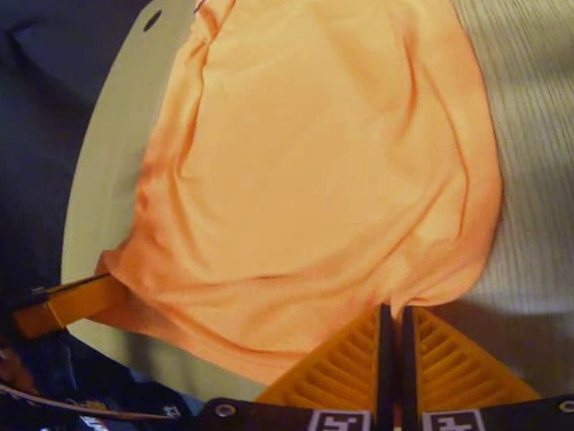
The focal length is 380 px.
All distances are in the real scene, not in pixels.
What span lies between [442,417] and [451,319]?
7.7 cm

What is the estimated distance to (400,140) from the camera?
0.169m

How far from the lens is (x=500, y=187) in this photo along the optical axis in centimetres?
13.4

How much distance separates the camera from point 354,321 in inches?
5.33

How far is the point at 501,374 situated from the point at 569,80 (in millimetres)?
145

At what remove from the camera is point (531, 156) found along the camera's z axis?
0.128 meters

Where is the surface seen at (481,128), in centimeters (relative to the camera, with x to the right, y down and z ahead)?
(8.7, -4.3, 14.4)

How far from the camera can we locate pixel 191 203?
26.1 cm

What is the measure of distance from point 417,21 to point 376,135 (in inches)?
3.56

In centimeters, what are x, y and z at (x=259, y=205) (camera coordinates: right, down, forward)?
(-1.7, -0.6, 22.1)

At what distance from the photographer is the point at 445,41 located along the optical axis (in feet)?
0.543

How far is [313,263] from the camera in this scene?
18.5 centimetres

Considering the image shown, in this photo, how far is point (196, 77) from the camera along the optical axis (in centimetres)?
30.9

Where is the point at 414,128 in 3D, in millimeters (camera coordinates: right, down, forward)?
(62, -48, 166)

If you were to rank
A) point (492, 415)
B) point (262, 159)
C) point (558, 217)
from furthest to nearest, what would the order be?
point (262, 159), point (558, 217), point (492, 415)

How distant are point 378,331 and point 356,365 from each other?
20mm

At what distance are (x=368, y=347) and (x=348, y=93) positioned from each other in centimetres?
15.4

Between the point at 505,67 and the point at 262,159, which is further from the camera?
the point at 262,159

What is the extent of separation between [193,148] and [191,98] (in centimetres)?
6.0

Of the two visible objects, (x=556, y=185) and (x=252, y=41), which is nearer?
(x=556, y=185)

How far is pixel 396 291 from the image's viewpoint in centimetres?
15.2

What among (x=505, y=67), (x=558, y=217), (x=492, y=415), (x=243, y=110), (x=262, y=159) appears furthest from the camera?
(x=243, y=110)
